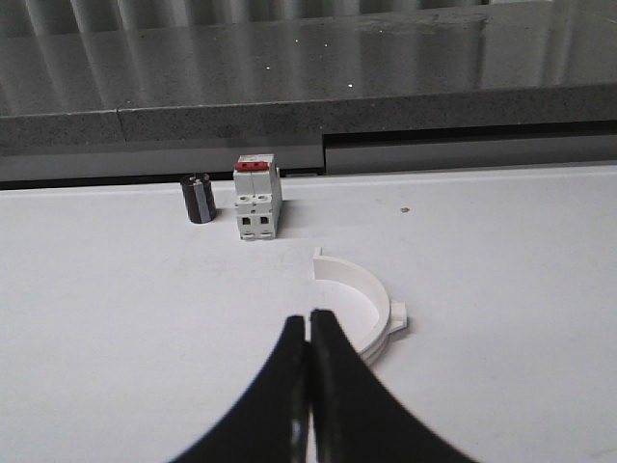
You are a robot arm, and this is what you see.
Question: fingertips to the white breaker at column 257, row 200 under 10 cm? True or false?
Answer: False.

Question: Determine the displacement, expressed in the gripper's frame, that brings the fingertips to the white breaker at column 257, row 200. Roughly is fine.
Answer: Left: 5 cm, down: 7 cm, forward: 33 cm.

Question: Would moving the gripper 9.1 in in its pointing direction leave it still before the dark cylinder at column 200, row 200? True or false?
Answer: True.

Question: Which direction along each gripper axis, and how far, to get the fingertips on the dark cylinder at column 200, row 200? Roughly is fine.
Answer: Left: 11 cm, down: 8 cm, forward: 37 cm.

